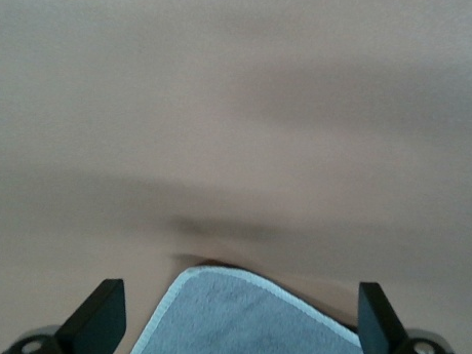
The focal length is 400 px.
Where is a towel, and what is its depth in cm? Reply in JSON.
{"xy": [226, 329], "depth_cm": 23.7}
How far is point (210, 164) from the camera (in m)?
0.208
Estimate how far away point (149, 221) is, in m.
0.218
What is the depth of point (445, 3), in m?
0.184
